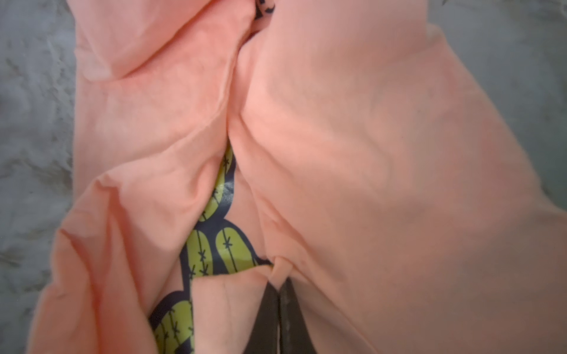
Along the camera's viewing axis, the point at column 458, row 171 is 94mm out.
From the point at column 410, row 245 to the point at column 101, row 236 it is 155mm.
A straight line from the point at column 218, row 312 to the point at column 377, row 159 would be 105mm long.
In camera coordinates, the point at column 377, row 159 has a depth of 97mm.
The distance between the lens and the point at column 218, row 312 is 97mm.
Ranking the point at column 307, row 337 and the point at column 410, row 245 by depth, the farther comes out as the point at column 410, row 245.
The range from the camera to the point at column 288, row 139 is 102mm.
